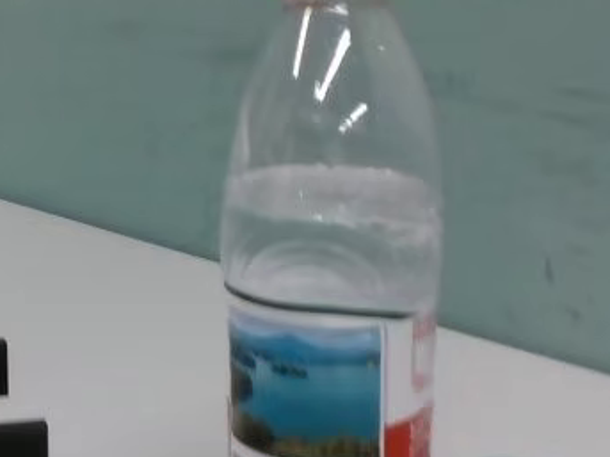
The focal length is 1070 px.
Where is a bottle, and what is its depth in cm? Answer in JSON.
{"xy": [329, 207], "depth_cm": 28.8}
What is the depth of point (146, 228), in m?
0.840
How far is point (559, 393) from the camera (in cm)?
54.9
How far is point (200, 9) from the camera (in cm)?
73.1
